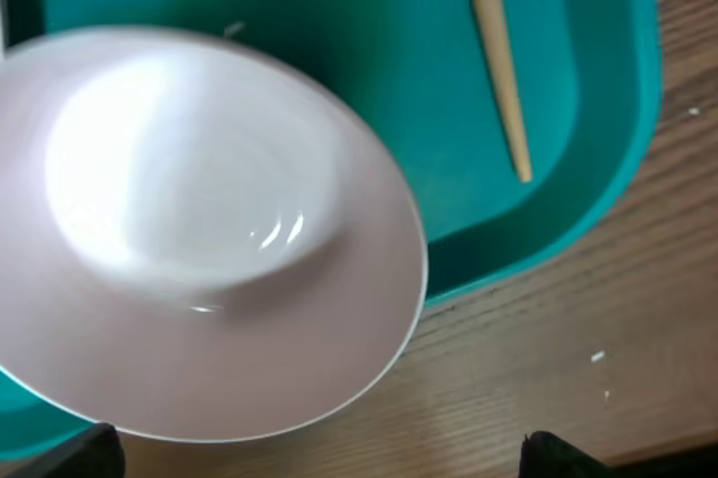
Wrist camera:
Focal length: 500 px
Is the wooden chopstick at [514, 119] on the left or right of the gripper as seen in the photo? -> right
